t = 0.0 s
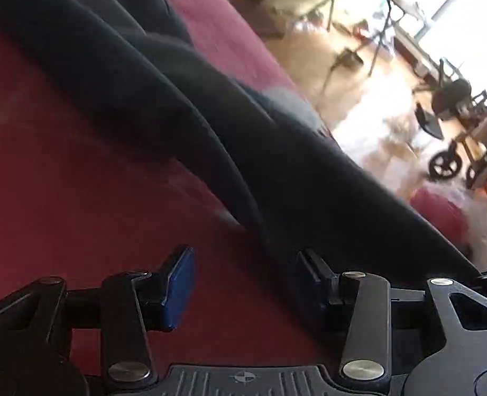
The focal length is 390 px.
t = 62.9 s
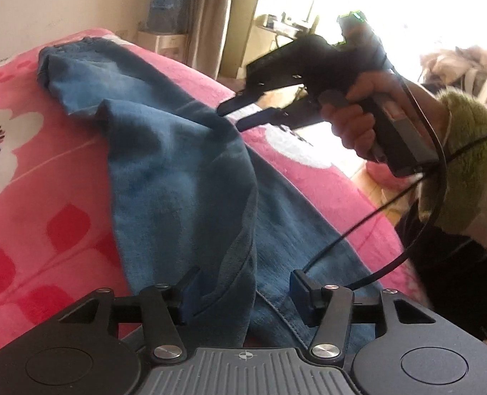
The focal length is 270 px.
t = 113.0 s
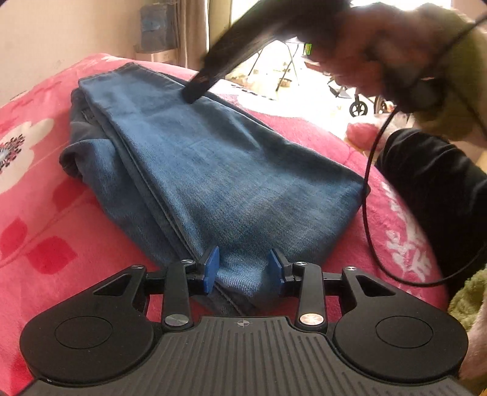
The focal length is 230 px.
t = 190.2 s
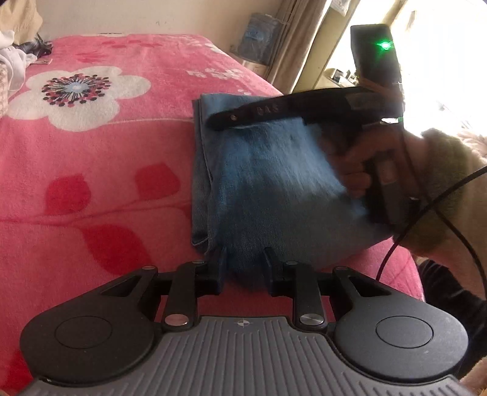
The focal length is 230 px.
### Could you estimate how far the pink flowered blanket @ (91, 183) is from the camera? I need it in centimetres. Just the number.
16.3

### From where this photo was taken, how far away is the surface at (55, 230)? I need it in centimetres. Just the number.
12.1

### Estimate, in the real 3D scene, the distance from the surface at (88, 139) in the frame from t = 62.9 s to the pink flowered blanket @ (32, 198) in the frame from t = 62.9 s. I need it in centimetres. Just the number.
10.4

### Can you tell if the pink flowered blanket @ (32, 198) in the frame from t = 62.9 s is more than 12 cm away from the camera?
Yep.

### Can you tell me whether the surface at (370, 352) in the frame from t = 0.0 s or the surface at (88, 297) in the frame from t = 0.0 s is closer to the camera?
surface at (370, 352) in the frame from t = 0.0 s

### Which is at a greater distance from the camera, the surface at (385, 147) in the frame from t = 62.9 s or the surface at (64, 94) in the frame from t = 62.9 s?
surface at (64, 94) in the frame from t = 62.9 s

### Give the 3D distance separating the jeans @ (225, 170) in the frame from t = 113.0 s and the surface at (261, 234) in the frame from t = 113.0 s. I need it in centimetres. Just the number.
7.2

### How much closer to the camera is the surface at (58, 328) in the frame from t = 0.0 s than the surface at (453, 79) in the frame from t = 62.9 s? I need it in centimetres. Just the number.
91.8

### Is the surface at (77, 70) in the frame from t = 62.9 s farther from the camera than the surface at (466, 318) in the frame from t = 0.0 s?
Yep.

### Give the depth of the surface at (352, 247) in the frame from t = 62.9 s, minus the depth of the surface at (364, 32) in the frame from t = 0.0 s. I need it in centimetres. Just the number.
-177.9

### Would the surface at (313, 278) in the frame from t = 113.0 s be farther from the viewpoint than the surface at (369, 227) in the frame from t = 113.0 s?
Nope.

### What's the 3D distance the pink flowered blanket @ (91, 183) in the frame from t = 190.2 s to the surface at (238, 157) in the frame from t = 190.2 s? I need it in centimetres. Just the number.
13.3

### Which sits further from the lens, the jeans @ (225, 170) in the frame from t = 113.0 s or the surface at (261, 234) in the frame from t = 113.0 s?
jeans @ (225, 170) in the frame from t = 113.0 s

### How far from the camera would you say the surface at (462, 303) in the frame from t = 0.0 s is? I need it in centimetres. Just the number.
8.0

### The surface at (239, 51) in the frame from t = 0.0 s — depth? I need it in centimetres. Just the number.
29.3

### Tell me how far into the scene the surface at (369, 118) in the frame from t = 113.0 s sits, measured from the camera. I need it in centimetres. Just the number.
120.8

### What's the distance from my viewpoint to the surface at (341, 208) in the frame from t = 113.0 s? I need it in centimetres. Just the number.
18.3

